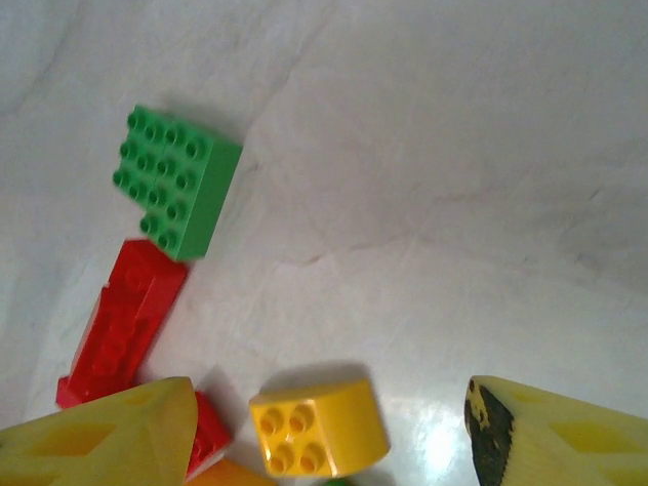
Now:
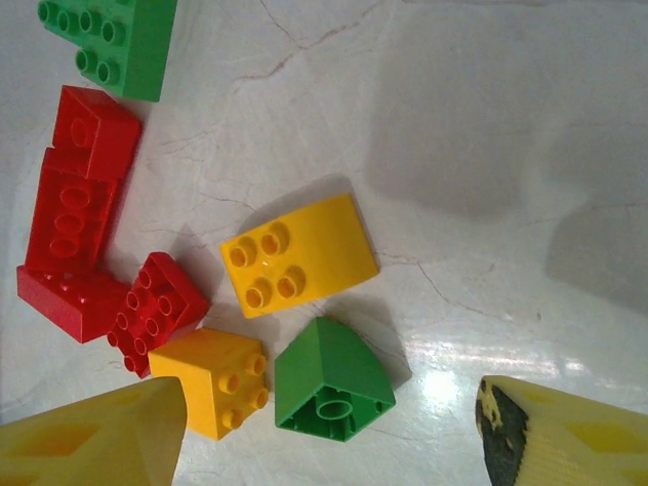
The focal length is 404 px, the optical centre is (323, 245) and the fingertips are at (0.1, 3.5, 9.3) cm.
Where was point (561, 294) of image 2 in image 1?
out of view
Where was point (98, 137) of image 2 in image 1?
[151, 290]
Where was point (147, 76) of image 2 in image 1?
[197, 240]
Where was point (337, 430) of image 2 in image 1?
out of view
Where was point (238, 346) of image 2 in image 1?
out of view
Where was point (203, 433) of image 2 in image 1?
out of view
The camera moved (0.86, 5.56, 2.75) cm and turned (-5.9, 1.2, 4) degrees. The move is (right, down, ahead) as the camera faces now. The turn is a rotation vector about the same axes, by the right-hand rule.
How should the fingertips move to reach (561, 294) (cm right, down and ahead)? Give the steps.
Same point in image 1: out of view, so can't triangulate
Depth by eye ≈ 11.7 cm
Right of the camera = (x - centre x) × depth / focal length = (561 - 323) × 11.7 / 404 = 6.9 cm
Down from the camera = (y - centre y) × depth / focal length = (294 - 245) × 11.7 / 404 = 1.4 cm
From the fingertips = (right, down, depth) - fingertips = (6.9, 1.4, 11.7) - (0.1, 3.5, 9.3) = (6.8, -2.1, 2.4) cm
Between the fingers? no
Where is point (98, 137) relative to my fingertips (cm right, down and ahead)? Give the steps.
Same point in image 1: (151, 290)
Lens distortion: small
Without the rotation = (151, 290) rotated by (5.9, -1.2, -4) degrees = (144, 261)
Disparity in y = 261 - 137 = 124 px
Pixels from centre = 261 - 245 = 16 px
Depth = (focal length × move down - pixels from centre × move ahead) / disparity = (404 × 5.56 - 16 × 2.75) / 124 = (2246.24 - 44) / 124 = 2202.24 / 124 = 17.8 cm
Right of the camera = (x - centre x) × depth / focal length = (98 - 323) × 17.8 / 404 = -9.9 cm
Down from the camera = (y - centre y) × depth / focal length = (137 - 245) × 17.8 / 404 = -4.8 cm
From the fingertips = (right, down, depth) - fingertips = (-9.9, -4.8, 17.8) - (0.1, 3.5, 9.3) = (-10.0, -8.3, 8.5) cm
Between the fingers? no
